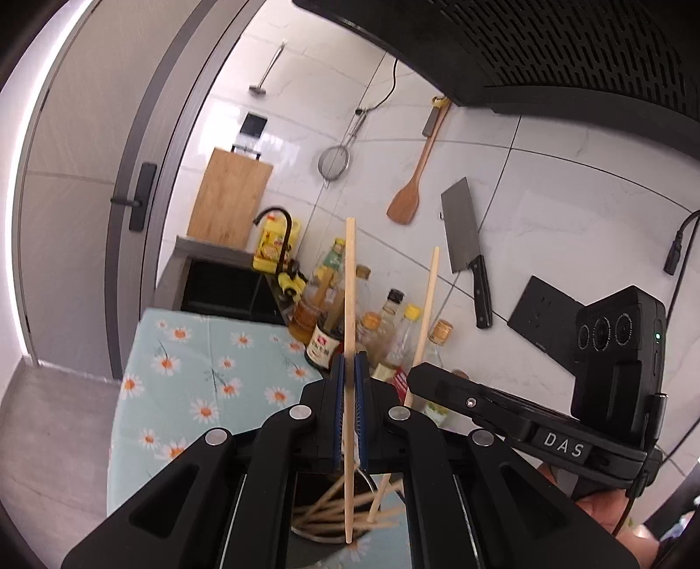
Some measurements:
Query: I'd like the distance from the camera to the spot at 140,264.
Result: 0.878 m
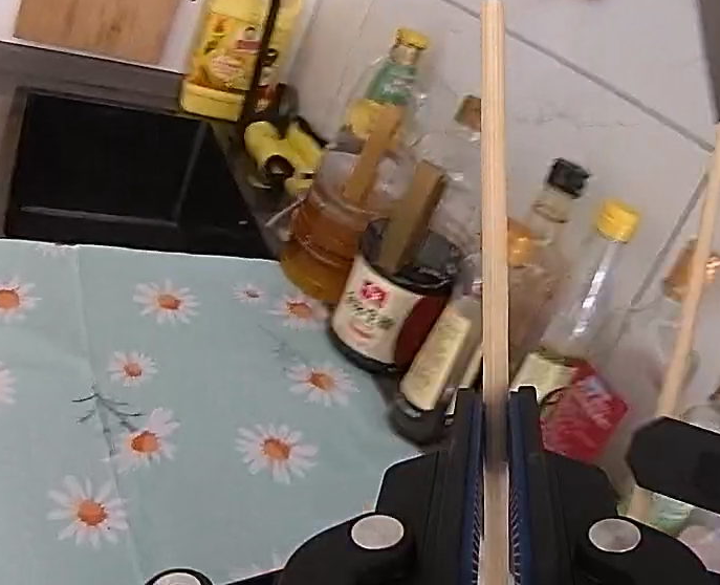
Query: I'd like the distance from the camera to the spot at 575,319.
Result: 0.461 m
